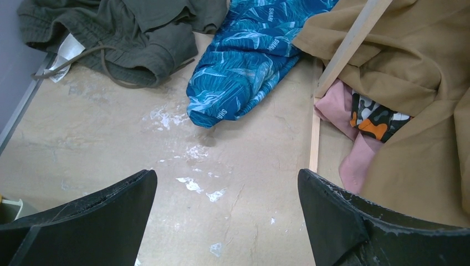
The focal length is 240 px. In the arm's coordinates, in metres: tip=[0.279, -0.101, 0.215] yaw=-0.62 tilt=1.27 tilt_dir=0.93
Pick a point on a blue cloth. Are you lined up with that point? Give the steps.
Blue cloth: pixel (250, 56)
Going straight down, the gripper lands at: (224, 215)
Offset right in the image ~ 0.033 m
Offset up in the image ~ 0.217 m
Image right, in the arm's axes = (cos(yaw), sin(yaw)) = (cos(-0.62), sin(-0.62)) = (0.814, -0.581)
Image up, in the arm's axes = (-sin(yaw), cos(yaw)) = (0.581, 0.814)
Move = offset right * image right + offset up * image up = 0.033 * (0.814, -0.581) + 0.217 * (0.581, 0.814) = (0.153, 0.157) m
Target = tip + move = (0.279, -0.101) + (0.153, 0.157) = (0.432, 0.056) m
Length of the move = sqrt(0.153**2 + 0.157**2) = 0.219 m
Lined up (within 0.02 m)? 0.219 >= 0.02, so no
